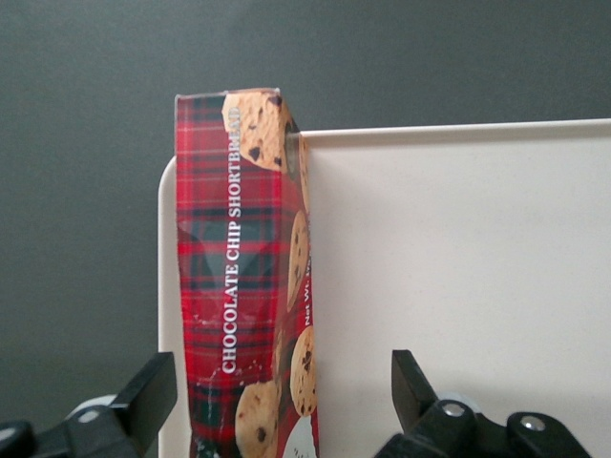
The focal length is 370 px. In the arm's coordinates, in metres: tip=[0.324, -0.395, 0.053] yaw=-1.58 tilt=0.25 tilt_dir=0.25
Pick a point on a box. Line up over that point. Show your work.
Box: at (242, 278)
Where the gripper would land: (280, 352)
Offset right in the picture ≈ -0.007 m
Offset up in the picture ≈ 0.035 m
Picture right, in the arm's axes = (cos(yaw), sin(yaw)) = (cos(-1.58), sin(-1.58)) = (-0.009, -1.000)
Picture up, in the arm's axes = (-sin(yaw), cos(yaw)) = (1.000, -0.009)
Move = offset right × picture right + offset up × picture up = -0.007 × (-0.009, -1.000) + 0.035 × (1.000, -0.009) = (0.035, 0.007) m
New position = tip + move = (0.324, -0.395) + (0.035, 0.007) = (0.359, -0.388) m
Distance to move = √(0.035² + 0.007²) = 0.036 m
Lined up already (within 0.02 m)? 0.036 ≥ 0.02, so no
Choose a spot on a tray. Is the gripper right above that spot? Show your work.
Tray: at (457, 267)
Where the gripper would land: (280, 352)
Offset right in the picture ≈ 0.094 m
Offset up in the picture ≈ 0.036 m
Picture right, in the arm's axes = (cos(yaw), sin(yaw)) = (cos(-1.58), sin(-1.58)) = (-0.009, -1.000)
Picture up, in the arm's axes = (-sin(yaw), cos(yaw)) = (1.000, -0.009)
Move = offset right × picture right + offset up × picture up = 0.094 × (-0.009, -1.000) + 0.036 × (1.000, -0.009) = (0.035, -0.094) m
New position = tip + move = (0.324, -0.395) + (0.035, -0.094) = (0.359, -0.489) m
Distance to move = √(0.035² + (-0.094)²) = 0.100 m
Lined up (within 0.02 m)? 0.100 ≥ 0.02, so no
